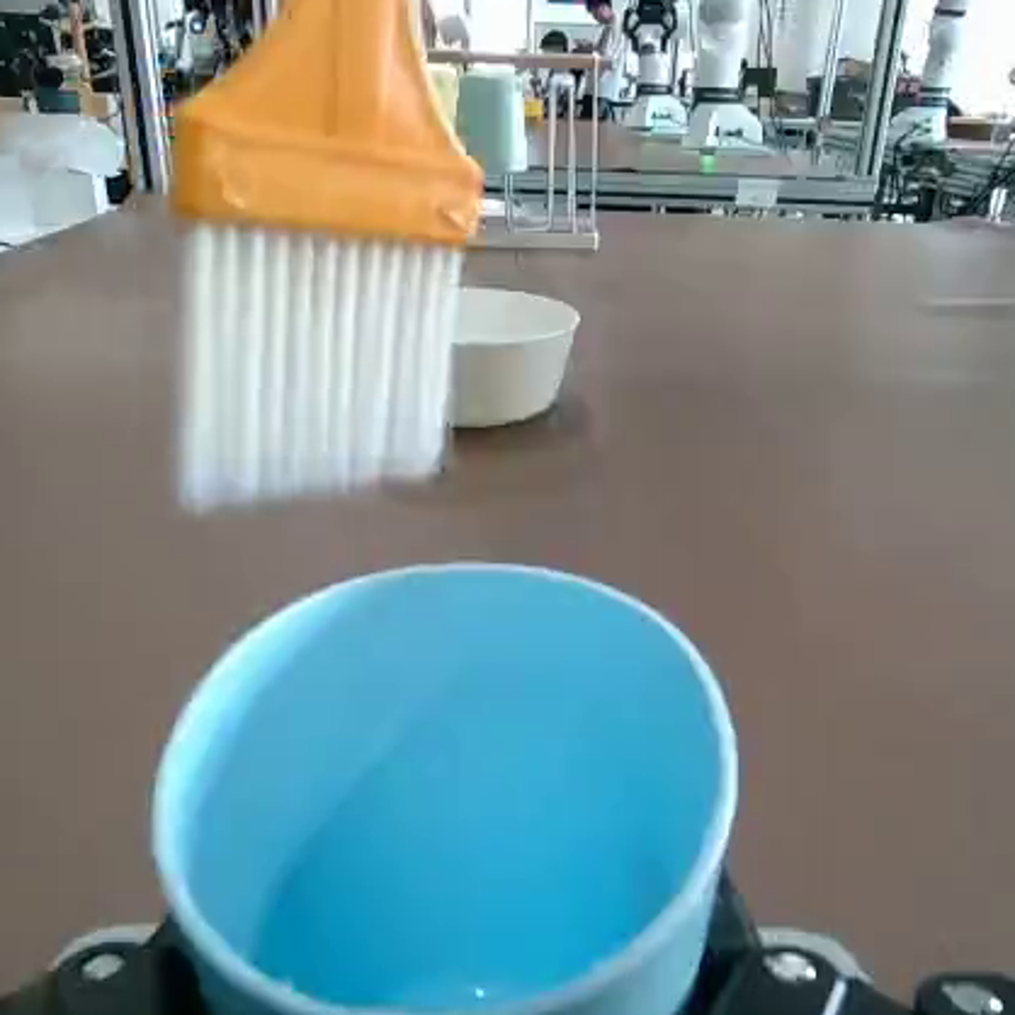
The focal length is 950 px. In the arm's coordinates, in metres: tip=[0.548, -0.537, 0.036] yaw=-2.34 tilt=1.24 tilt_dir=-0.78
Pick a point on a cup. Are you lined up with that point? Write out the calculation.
Cup: at (455, 797)
Spot straight below the gripper: (478, 862)
Gap right in the picture ≈ -0.005 m
Gap up in the picture ≈ 0.004 m
Picture right, in the arm's axes = (cos(yaw), sin(yaw)) = (cos(-2.34), sin(-2.34)) = (-0.696, -0.718)
Picture up, in the arm's axes = (-sin(yaw), cos(yaw)) = (0.718, -0.696)
Move = gap right × picture right + gap up × picture up = -0.005 × (-0.696, -0.718) + 0.004 × (0.718, -0.696) = (0.006, 0.001) m
Goal = tip + move = (0.548, -0.537) + (0.006, 0.001) = (0.554, -0.536) m
Length of the move = √(0.006² + 0.001²) = 0.006 m
Lined up (within 0.02 m)? 0.006 < 0.02, so yes
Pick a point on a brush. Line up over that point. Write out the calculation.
Brush: at (324, 207)
Spot straight below the gripper: (478, 862)
Gap right in the picture ≈ -0.032 m
Gap up in the picture ≈ 0.063 m
Picture right, in the arm's axes = (cos(yaw), sin(yaw)) = (cos(-2.34), sin(-2.34)) = (-0.696, -0.718)
Picture up, in the arm's axes = (-sin(yaw), cos(yaw)) = (0.718, -0.696)
Move = gap right × picture right + gap up × picture up = -0.032 × (-0.696, -0.718) + 0.063 × (0.718, -0.696) = (0.068, -0.021) m
Goal = tip + move = (0.548, -0.537) + (0.068, -0.021) = (0.616, -0.558) m
Length of the move = √(0.068² + (-0.021)²) = 0.071 m
Already lined up (within 0.02 m)? 0.071 ≥ 0.02, so no
